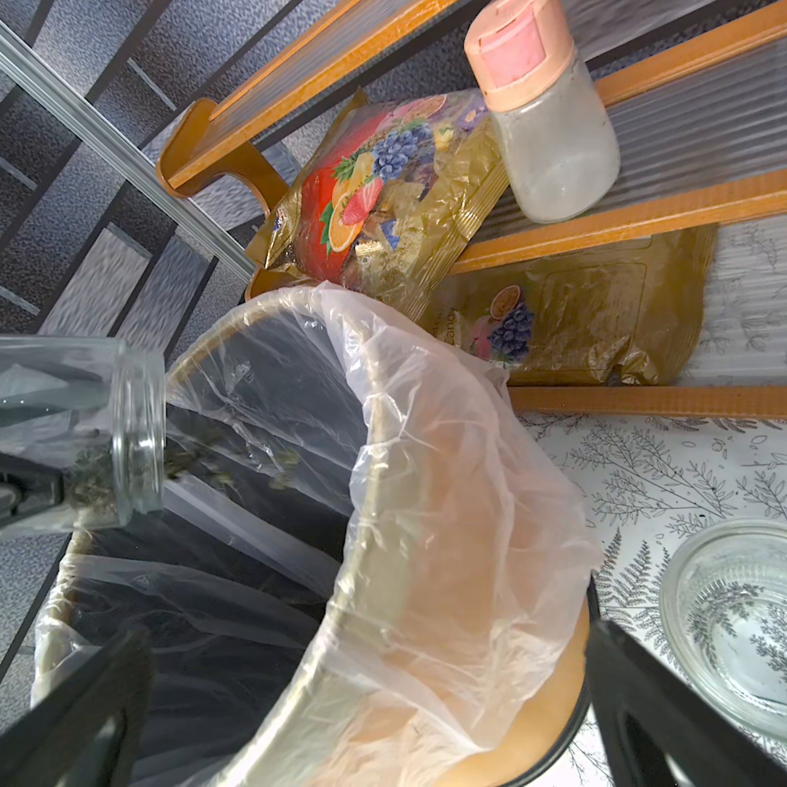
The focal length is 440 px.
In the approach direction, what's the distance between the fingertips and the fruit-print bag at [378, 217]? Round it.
Something like 30 cm.
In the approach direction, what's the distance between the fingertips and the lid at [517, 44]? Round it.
Something like 21 cm.
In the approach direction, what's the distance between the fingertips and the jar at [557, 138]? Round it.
Something like 23 cm.
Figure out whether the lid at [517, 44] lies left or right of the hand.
I'm going with right.
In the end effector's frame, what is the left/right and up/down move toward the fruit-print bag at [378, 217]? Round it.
You'd move 1 cm right and 5 cm up.
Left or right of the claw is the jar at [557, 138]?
Right, as far as I can tell.
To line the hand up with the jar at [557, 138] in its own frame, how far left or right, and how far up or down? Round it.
You'd move 11 cm right and 10 cm up.
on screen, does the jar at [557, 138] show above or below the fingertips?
The jar at [557, 138] appears above the fingertips in the 2D image.
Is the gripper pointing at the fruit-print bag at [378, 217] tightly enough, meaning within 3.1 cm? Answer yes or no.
no
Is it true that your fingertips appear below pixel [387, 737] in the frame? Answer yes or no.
No.
